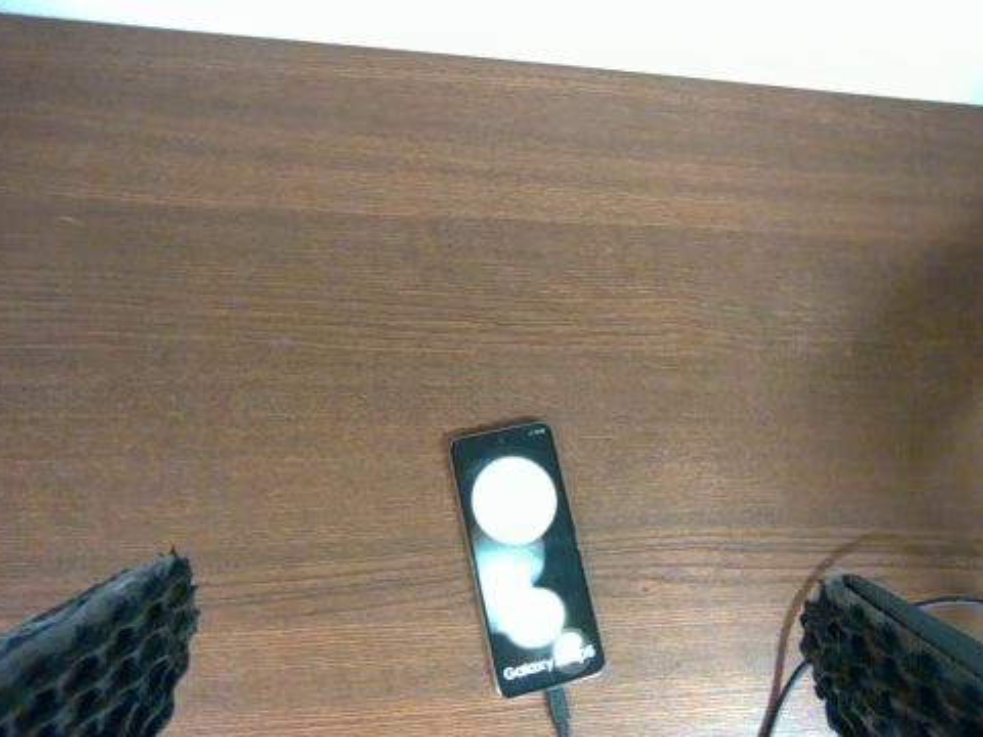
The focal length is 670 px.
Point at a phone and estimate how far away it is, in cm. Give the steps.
Position in the image: (539, 615)
Edge pixels: (493, 430), (554, 683)
Apparent span = √((554 − 493)² + (683 − 430)²) = 260 px
Physical span ≈ 16.5 cm
Depth = focal length × physical span ÷ apparent span = 670 × 16.5 ÷ 260 = 42.5 cm
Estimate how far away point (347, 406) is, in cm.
44.6
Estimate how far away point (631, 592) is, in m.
0.446
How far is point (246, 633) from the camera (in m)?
0.397
